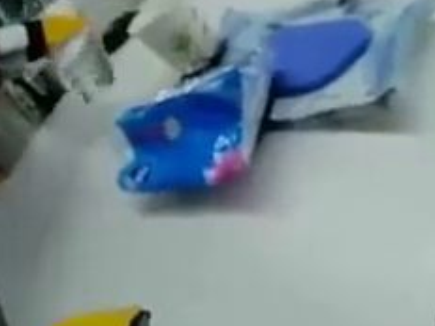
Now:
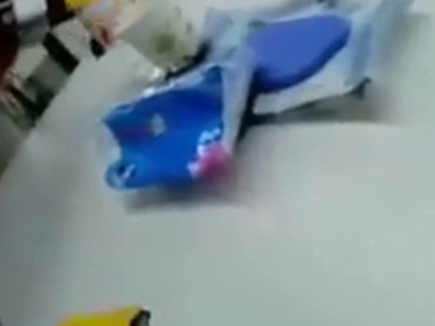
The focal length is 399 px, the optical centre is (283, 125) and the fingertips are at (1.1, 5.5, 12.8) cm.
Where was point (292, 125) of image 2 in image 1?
[311, 132]
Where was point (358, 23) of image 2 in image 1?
[381, 31]
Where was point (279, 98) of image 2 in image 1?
[298, 105]
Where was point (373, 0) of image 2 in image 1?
[396, 8]
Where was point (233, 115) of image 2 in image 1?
[251, 121]
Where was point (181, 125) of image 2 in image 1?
[197, 129]
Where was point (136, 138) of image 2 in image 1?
[150, 141]
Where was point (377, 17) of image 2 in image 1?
[401, 26]
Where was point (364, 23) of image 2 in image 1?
[387, 32]
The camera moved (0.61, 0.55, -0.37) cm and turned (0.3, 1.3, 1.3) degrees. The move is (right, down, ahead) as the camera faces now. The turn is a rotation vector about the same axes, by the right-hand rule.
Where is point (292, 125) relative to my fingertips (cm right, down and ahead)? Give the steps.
In image 1: (311, 132)
Lens distortion: too large to triangulate
Estimated depth ≈ 27.3 cm
Right of the camera = (x - centre x) * depth / focal length = (292 - 283) * 27.3 / 399 = 0.6 cm
Down from the camera = (y - centre y) * depth / focal length = (125 - 125) * 27.3 / 399 = 0.0 cm
Offset = (right, down, depth) - fingertips = (0.6, 0.0, 27.3) - (1.1, 5.5, 12.8) = (-0.5, -5.5, 14.5) cm
Between the fingers? no
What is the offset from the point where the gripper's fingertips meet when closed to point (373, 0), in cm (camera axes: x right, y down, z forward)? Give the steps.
In image 1: (396, 8)
Lens distortion: large, but it mostly cancels out here
Corrected for the turn = (396, 8) rotated by (-0.3, -1.3, -1.3) degrees = (383, 9)
Shift in x = 383 - 373 = 10 px
Pixels from centre = 383 - 283 = 100 px
Depth = (focal length * move right - pixels from centre * move ahead) / shift = (399 * 0.61 - 100 * (-0.37)) / 10 = (243.39 - (-37)) / 10 = 280.39 / 10 = 28.0 cm
Right of the camera ≈ 6.7 cm
Down from the camera ≈ -9.2 cm
Offset = (right, down, depth) - fingertips = (6.7, -9.2, 28.0) - (1.1, 5.5, 12.8) = (5.6, -14.7, 15.2) cm
Between the fingers? no
